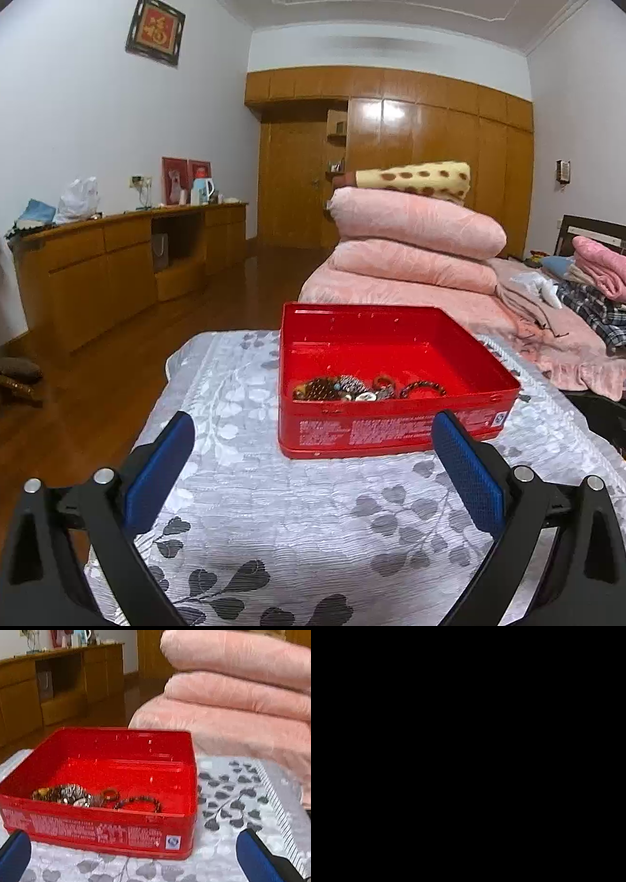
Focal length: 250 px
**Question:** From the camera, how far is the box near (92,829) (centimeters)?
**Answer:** approx. 25.7 centimetres

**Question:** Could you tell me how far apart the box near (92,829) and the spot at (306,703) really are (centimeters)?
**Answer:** approx. 93.1 centimetres

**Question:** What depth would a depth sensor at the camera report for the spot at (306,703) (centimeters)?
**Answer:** approx. 84.2 centimetres

